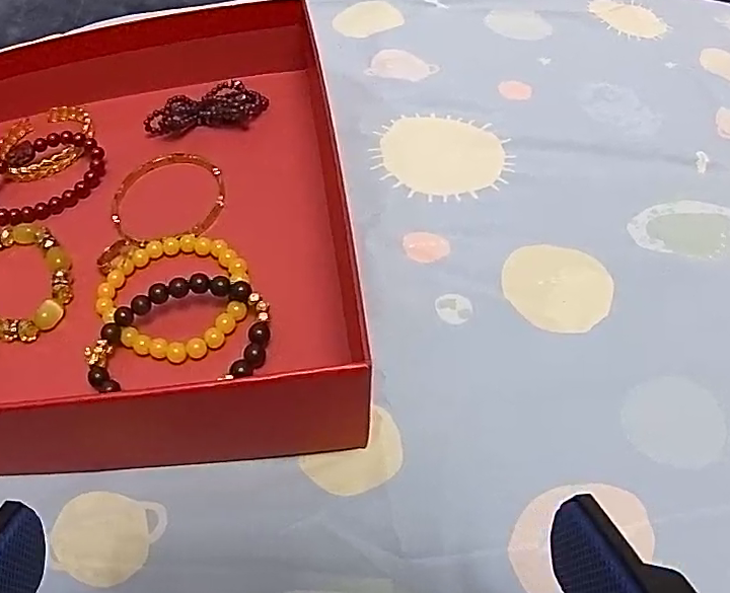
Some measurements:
| the point at 711,394 depth estimate | 21 centimeters. |
| proximity winner the point at 488,395 vs the shallow red tray located at 53,438 | The shallow red tray located at 53,438. |
| the point at 5,272 z-depth | 26 centimeters. |
| the point at 133,253 camera depth | 25 centimeters. |
| the point at 501,473 depth | 20 centimeters. |
| the point at 349,325 vs the point at 602,90 nearer | The point at 349,325. |
| the point at 488,395 to the shallow red tray located at 53,438 straight line | 15 centimeters. |
